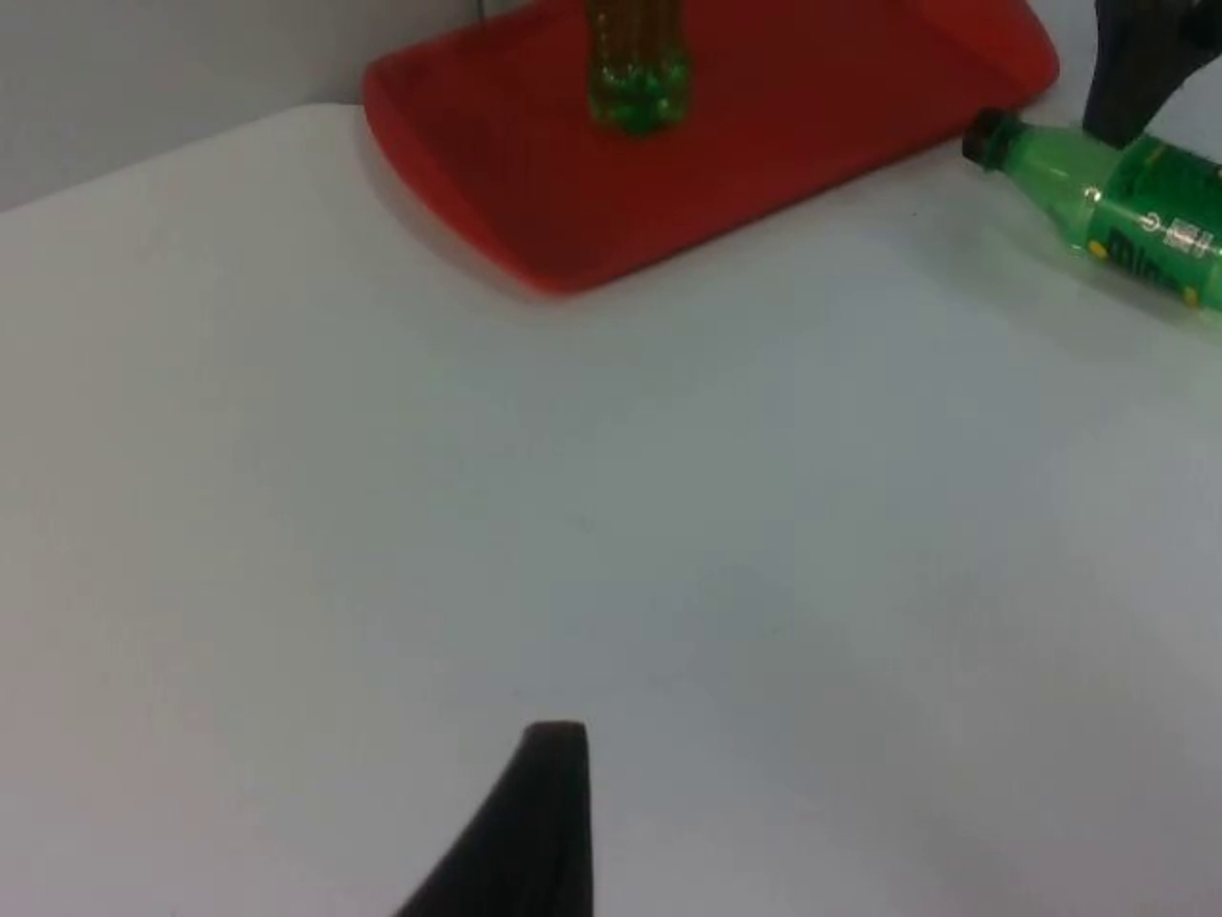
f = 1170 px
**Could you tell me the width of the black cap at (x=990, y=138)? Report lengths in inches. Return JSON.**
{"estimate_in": 1}

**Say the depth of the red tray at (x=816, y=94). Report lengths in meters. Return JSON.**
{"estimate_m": 0.70}

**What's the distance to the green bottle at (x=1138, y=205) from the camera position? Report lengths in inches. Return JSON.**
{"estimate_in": 22}

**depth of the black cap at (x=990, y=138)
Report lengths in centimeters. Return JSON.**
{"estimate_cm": 61}

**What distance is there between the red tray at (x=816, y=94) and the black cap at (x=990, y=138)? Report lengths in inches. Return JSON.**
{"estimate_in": 5}

